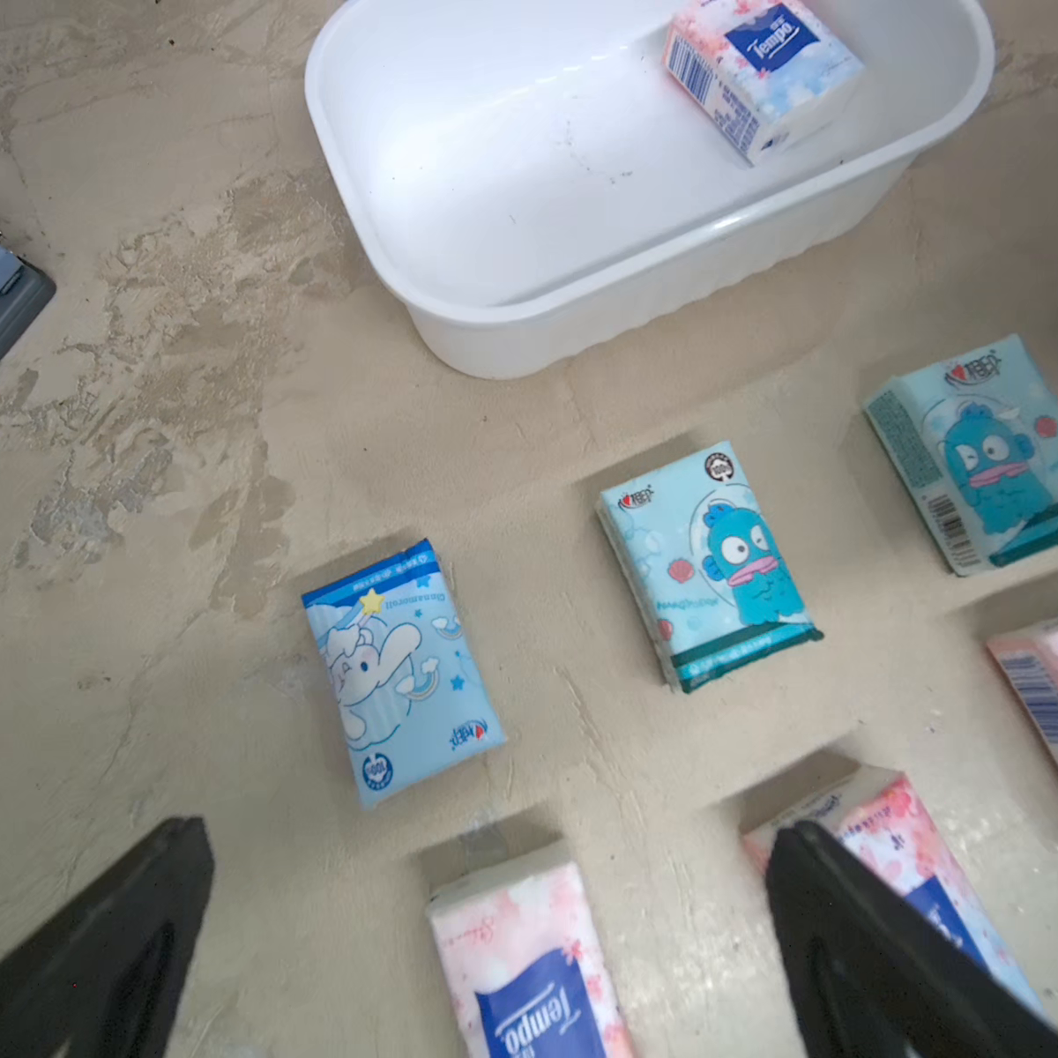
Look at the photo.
If the wrist turned the camera away from the tissue pack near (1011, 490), would it be turning right or left?
1: right 2: left
Answer: 2
Suppose the left side of the image were blacked out. Would the tissue pack be hidden?
1: yes 2: no
Answer: 2
Would a line sliding down from the top of the photo reach the tissue pack before the pale blue packet near (418, 718)?
1: no 2: yes
Answer: 2
